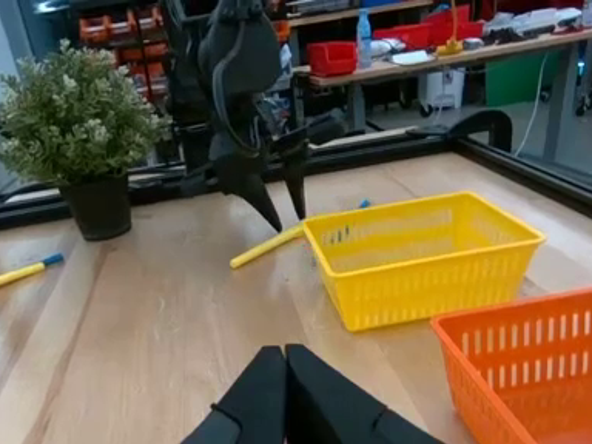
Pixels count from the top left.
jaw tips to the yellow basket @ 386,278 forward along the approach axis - 0.223m.
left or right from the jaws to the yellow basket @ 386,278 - Right.
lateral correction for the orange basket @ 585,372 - Right.
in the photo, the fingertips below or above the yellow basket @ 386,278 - Below.
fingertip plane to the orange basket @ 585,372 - 0.154m.
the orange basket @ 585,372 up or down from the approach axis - Down.
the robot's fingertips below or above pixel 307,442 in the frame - Above.
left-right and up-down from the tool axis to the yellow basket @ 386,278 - Right 0.094m; down 0.063m.
